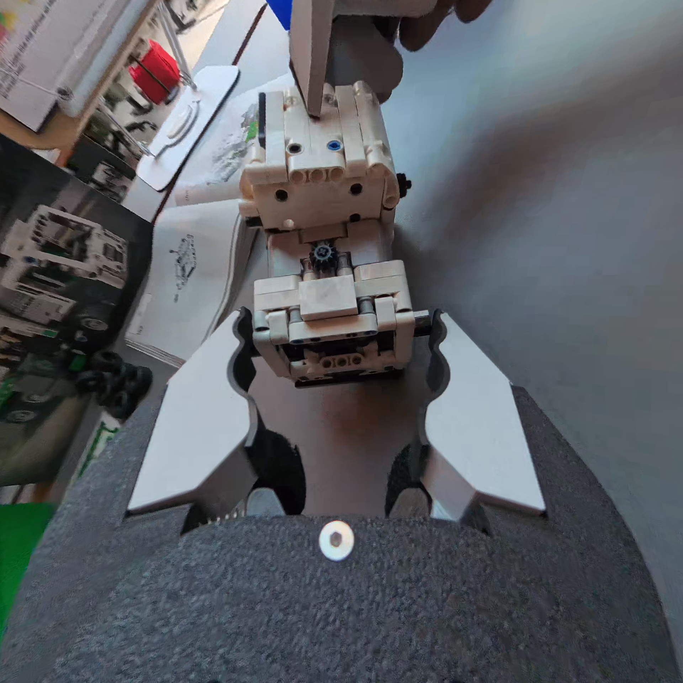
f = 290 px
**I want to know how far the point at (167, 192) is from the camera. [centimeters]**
about 44.5 centimetres

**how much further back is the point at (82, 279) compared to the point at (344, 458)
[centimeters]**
about 16.2 centimetres

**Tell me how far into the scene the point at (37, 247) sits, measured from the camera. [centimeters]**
about 30.9 centimetres

